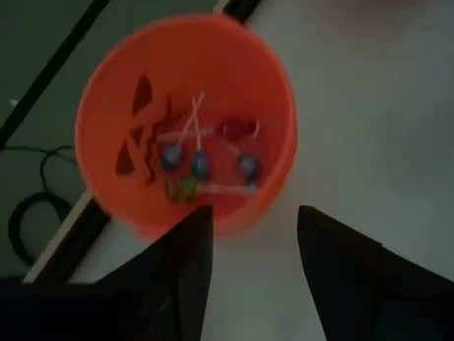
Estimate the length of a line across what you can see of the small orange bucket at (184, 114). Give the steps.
Real span ≈ 14.0 cm
Edges: (75, 132), (296, 120)
Span in the image = √((296 − 75)² + (132 − 120)²) = 221 px
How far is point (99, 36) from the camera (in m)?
1.402
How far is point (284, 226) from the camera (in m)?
0.286
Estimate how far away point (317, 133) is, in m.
0.298
